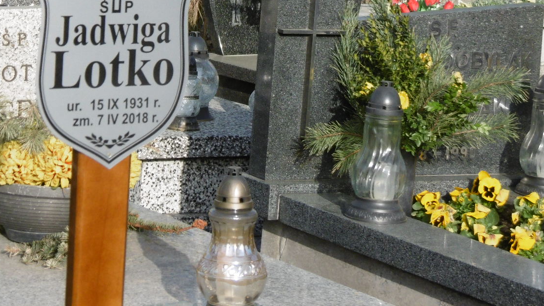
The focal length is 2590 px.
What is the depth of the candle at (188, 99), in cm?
828.9
